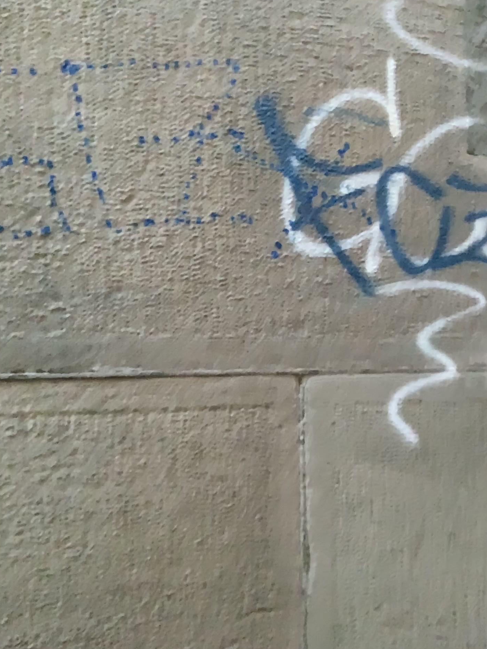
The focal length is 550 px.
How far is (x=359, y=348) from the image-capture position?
1182mm

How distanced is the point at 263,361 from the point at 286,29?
2.32 feet

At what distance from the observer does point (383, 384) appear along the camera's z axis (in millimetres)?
1193

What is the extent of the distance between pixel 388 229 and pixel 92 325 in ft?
2.17

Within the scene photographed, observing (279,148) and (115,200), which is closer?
(115,200)

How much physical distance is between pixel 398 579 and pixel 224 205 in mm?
880

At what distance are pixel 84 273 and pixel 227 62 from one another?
523 mm

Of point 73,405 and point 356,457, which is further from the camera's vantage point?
point 356,457

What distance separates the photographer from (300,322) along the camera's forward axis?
3.77 ft

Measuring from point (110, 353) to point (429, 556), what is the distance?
0.82 metres

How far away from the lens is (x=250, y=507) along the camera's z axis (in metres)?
1.11

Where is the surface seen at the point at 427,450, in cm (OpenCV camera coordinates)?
(41, 28, 121)

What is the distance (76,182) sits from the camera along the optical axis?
1.04 m

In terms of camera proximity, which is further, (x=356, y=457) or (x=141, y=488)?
(x=356, y=457)

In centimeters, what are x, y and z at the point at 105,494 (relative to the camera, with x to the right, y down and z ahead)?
(-26, 32, 104)

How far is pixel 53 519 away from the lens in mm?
1014

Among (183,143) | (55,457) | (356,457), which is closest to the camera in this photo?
(55,457)

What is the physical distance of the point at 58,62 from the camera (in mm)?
1035

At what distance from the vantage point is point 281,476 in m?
1.13

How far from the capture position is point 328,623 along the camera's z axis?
1155 millimetres

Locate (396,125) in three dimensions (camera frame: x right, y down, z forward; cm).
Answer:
(34, -44, 121)

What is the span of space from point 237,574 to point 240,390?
14.4 inches

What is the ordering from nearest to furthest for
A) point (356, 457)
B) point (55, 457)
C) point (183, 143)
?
point (55, 457) → point (183, 143) → point (356, 457)
